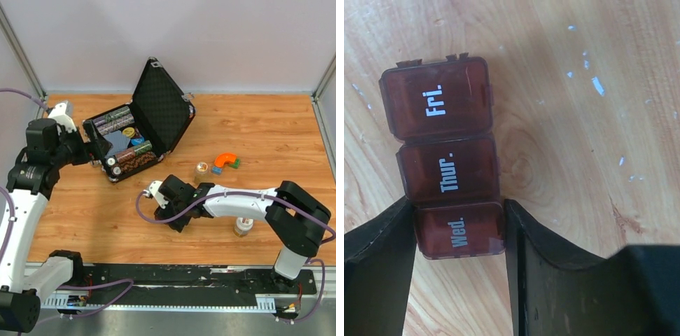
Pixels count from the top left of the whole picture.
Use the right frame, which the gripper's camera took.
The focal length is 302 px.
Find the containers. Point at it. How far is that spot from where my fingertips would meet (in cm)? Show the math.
Where the fingertips would meet: at (460, 203), depth: about 14.9 cm
Containers: at (448, 133), depth: about 11.3 cm
Forward = object depth - fingertip depth = 11.3 - 14.9 = -3.6 cm
Right of the fingertips: about -0.3 cm
Down from the fingertips: about -3.0 cm
Total distance = sqrt(forward^2 + right^2 + down^2) = sqrt((-3.6)^2 + (-0.3)^2 + (-3.0)^2) = 4.7 cm
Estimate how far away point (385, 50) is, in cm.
12.4
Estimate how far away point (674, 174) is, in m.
0.143
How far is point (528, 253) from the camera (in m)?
0.083
